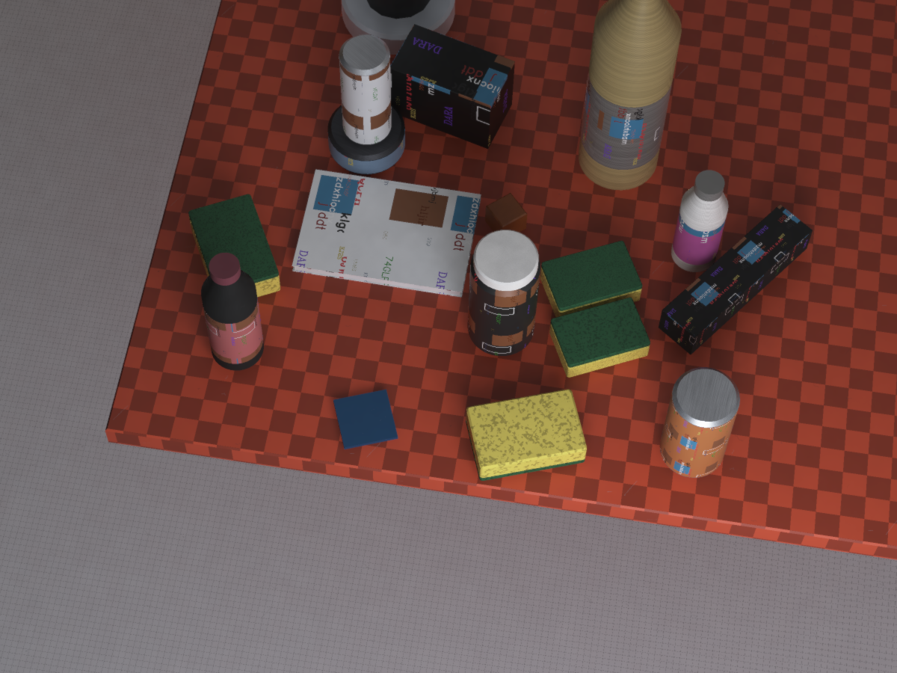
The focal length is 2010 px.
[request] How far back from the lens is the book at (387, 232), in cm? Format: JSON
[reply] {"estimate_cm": 217}
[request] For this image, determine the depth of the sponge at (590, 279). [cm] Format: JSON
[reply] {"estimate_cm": 212}
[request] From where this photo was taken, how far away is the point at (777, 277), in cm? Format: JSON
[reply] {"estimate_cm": 216}
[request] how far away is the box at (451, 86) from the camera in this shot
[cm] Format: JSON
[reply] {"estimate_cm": 218}
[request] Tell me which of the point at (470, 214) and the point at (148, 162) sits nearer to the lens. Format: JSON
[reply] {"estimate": "point at (470, 214)"}
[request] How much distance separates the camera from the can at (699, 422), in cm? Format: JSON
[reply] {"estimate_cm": 194}
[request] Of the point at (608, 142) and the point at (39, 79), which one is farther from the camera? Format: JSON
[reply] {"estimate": "point at (39, 79)"}
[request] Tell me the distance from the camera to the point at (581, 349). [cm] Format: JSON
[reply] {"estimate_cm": 208}
